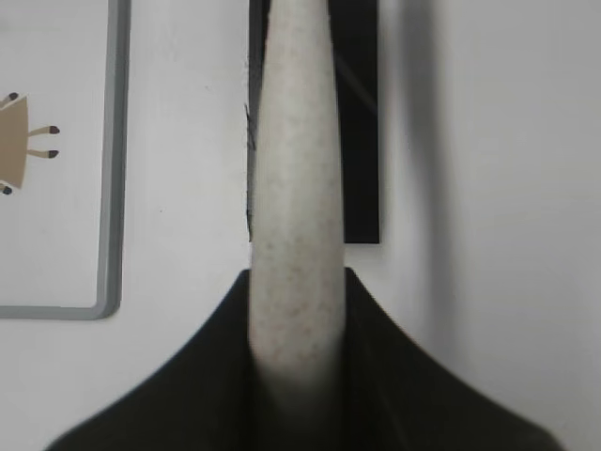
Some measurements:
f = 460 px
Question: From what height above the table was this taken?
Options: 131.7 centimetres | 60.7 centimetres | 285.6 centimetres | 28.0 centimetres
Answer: 28.0 centimetres

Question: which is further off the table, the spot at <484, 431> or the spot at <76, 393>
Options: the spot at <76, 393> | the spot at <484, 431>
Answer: the spot at <484, 431>

